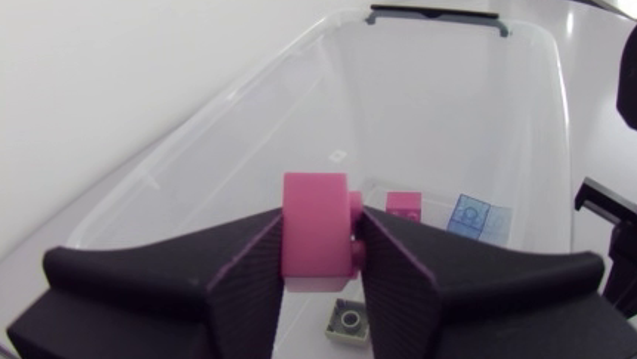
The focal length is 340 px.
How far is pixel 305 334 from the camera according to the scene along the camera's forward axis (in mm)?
257

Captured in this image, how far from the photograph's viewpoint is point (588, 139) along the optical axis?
32.0cm

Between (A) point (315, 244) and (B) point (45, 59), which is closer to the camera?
(A) point (315, 244)

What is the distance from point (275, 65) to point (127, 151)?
1.269 ft

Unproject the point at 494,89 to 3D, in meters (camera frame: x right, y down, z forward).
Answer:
(0.143, -0.069, 0.238)

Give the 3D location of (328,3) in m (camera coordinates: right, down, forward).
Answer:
(0.021, -0.370, 0.638)

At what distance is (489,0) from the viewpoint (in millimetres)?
677

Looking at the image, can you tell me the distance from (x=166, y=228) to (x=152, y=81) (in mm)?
387

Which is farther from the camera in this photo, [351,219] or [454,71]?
[454,71]

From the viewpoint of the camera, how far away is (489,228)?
0.937 feet

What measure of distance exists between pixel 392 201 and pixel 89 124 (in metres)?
0.437

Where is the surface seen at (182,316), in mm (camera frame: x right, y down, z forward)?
(-18, 19, 40)

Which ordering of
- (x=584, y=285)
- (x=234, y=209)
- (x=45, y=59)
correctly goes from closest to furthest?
(x=584, y=285) < (x=234, y=209) < (x=45, y=59)

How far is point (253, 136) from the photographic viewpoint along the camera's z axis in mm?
217

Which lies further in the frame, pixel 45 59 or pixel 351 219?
pixel 45 59

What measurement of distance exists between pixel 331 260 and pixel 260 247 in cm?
2.5

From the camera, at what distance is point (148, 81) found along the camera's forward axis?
457 millimetres

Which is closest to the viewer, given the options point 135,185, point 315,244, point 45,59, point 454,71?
point 315,244

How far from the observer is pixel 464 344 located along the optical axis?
1.41 inches

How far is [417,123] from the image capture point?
29.4 centimetres

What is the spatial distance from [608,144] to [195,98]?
62.6cm

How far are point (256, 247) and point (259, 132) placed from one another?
15.9cm

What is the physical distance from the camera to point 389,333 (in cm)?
6.9
